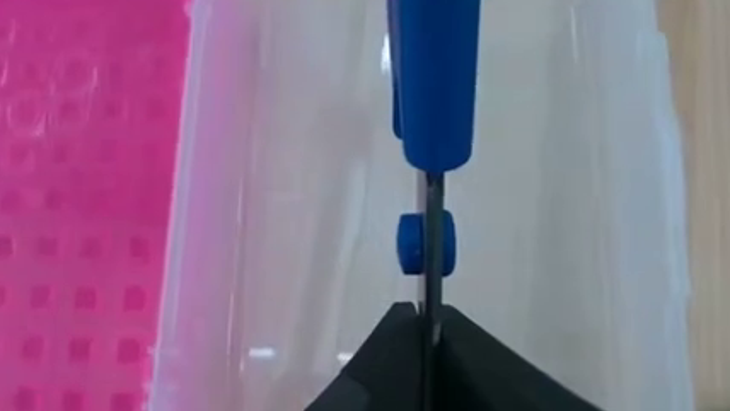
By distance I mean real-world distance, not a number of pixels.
Prompt: Quick check: how far is the spot at column 722, row 50 from the spot at column 314, row 53? A rough figure will do. Spell it out.
Response: Fourteen centimetres

Prompt: Tell me the distance between the spot at column 273, row 145 and the spot at column 706, row 99. A rough figure will do. Spell it out.
Response: Fourteen centimetres

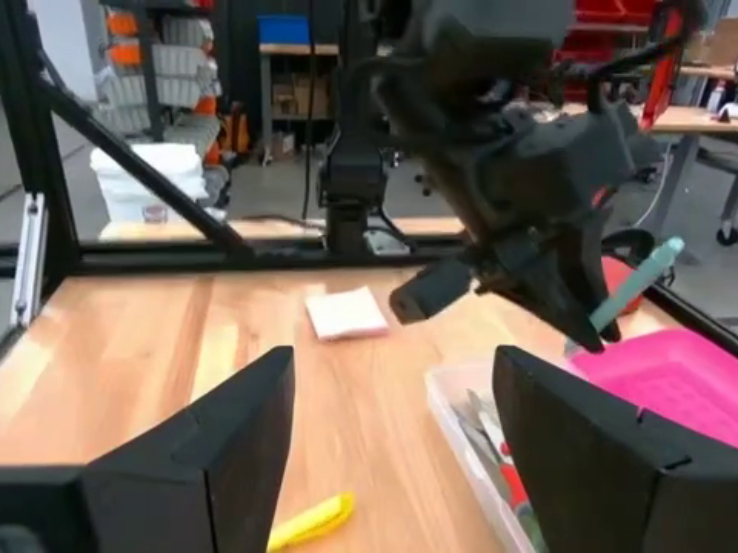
Prompt: Quick check: how far is the spot at column 632, row 215 from the spot at column 488, row 142? A rough figure will do. Spell it out.
Response: Three hundred fifty-four centimetres

Prompt: Tell me the distance between the spot at column 154, row 122 and the spot at column 263, row 188. A rough figure will do. Spell it out.
Response: One hundred twenty-three centimetres

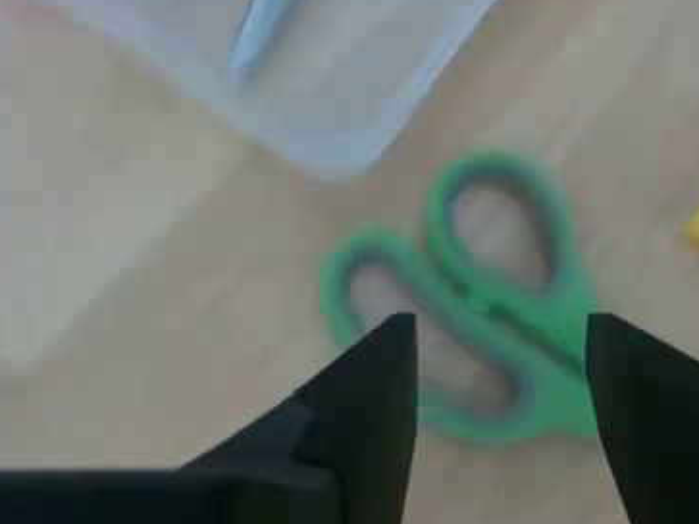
Prompt: Quick check: how far is the spot at column 341, row 8 from the spot at column 632, row 492? A rough figure will do. Spell it out.
Response: Sixteen centimetres

Prompt: Tell me the distance between the spot at column 478, row 51 and the spot at column 634, row 465. A rough figure will do. Spell it out.
Response: Fourteen centimetres

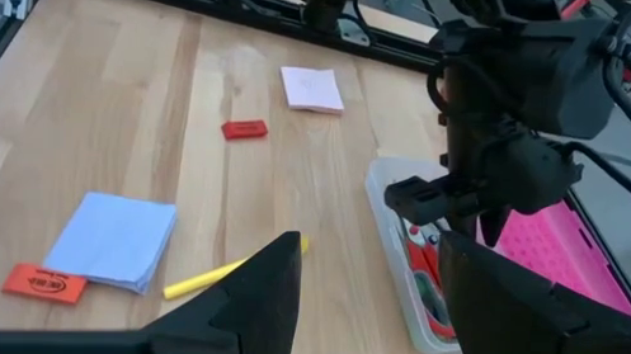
Prompt: Quick check: how far is the spot at column 446, row 10 from the spot at column 119, row 297? A rough figure will do. Spell it out.
Response: Three hundred thirty-nine centimetres

Prompt: Tell me the distance between the spot at column 474, row 265 and the spot at column 139, row 177. A rough figure will do. Spell it out.
Response: Thirty-six centimetres

